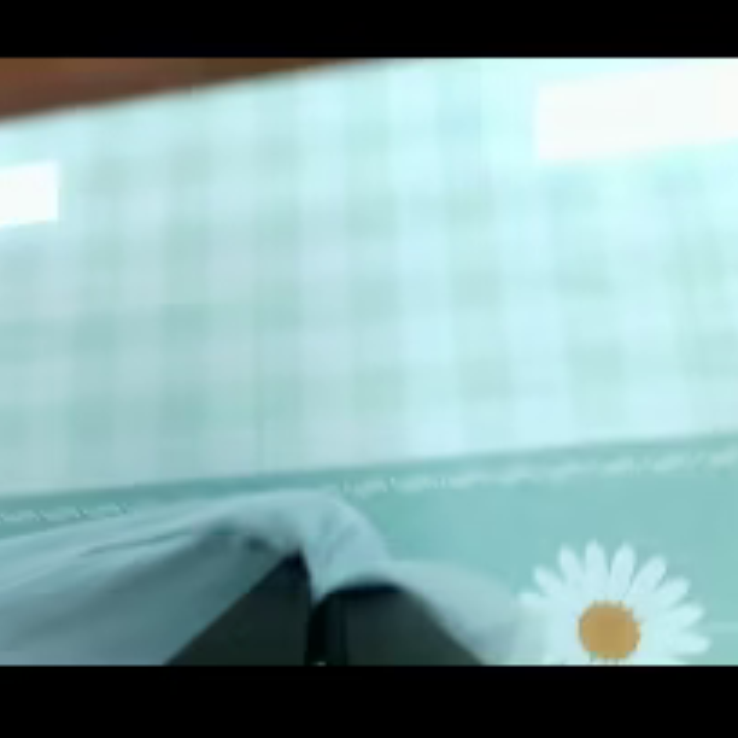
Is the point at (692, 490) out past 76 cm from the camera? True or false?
False.

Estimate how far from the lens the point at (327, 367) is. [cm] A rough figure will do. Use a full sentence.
Along the camera's viewing axis, the point at (327, 367) is 66 cm out.

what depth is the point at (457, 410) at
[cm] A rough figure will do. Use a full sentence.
The camera's distance to the point at (457, 410) comes out to 63 cm.

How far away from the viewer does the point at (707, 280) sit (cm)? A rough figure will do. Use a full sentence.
The distance from the camera to the point at (707, 280) is 64 cm.

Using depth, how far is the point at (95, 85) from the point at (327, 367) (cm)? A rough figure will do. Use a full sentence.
The straight-line distance between the point at (95, 85) and the point at (327, 367) is 38 cm.

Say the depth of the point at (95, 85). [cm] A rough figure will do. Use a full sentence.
The camera is separated from the point at (95, 85) by 79 cm.

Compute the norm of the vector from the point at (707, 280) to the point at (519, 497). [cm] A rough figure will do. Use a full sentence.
From the point at (707, 280) to the point at (519, 497) it is 22 cm.

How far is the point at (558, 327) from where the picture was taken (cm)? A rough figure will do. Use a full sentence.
The point at (558, 327) has a depth from the camera of 64 cm.

